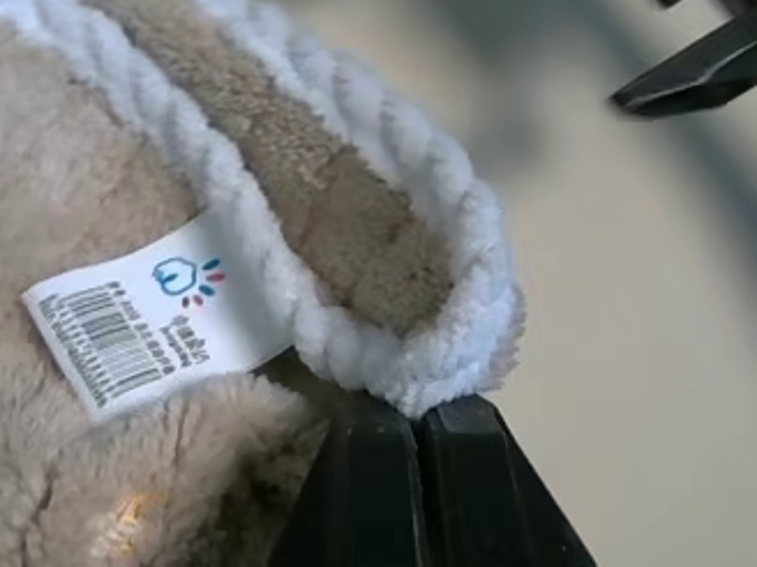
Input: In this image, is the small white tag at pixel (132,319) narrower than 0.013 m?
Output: No.
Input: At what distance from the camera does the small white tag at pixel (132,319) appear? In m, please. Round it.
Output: About 0.13 m.
